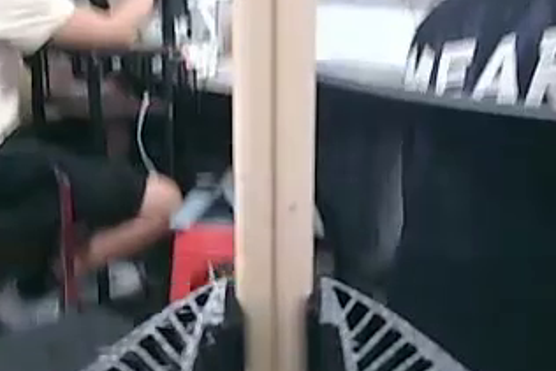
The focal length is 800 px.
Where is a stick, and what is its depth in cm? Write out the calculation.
Position in the image: (277, 14)
Endpoints: (236, 172), (314, 172)
Apparent size = 314 - 236 = 78 px
True size ≈ 1.2 cm
Depth = focal length · true size / apparent size = 800 · 1.2 / 78 = 12.3 cm
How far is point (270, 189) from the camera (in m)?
0.126
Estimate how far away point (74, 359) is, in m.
0.569
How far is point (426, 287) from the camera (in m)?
0.720
